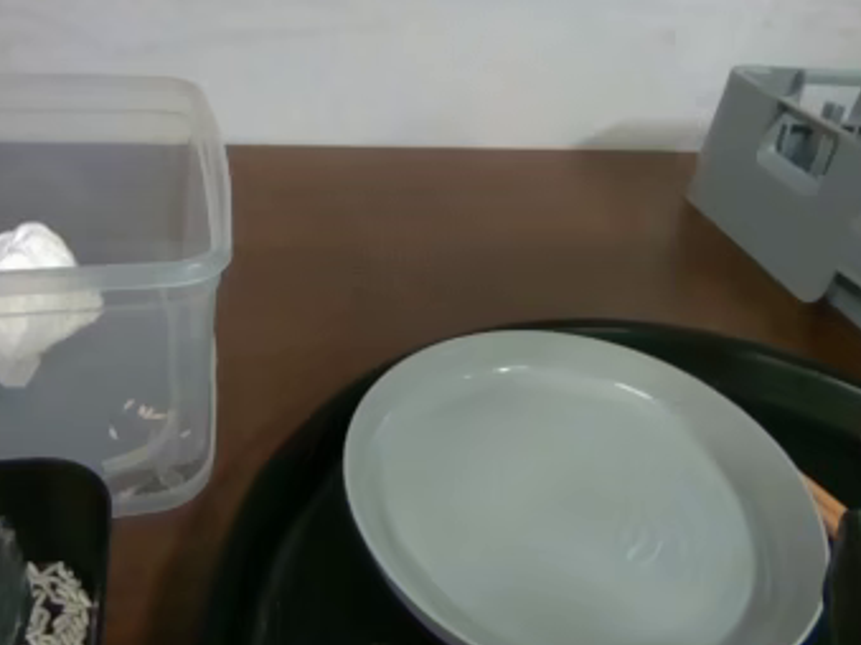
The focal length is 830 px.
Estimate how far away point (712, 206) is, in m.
0.620
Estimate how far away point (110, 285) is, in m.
0.242
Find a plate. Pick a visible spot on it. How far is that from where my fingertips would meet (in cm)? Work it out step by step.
Where the fingertips would meet: at (425, 560), depth: about 9.5 cm
Plate: at (580, 504), depth: about 34.2 cm
Forward = object depth - fingertip depth = 34.2 - 9.5 = 24.7 cm
Right of the fingertips: about 6.2 cm
Down from the fingertips: about 6.4 cm
Total distance = sqrt(forward^2 + right^2 + down^2) = sqrt(24.7^2 + 6.2^2 + 6.4^2) = 26.3 cm
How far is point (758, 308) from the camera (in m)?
0.515
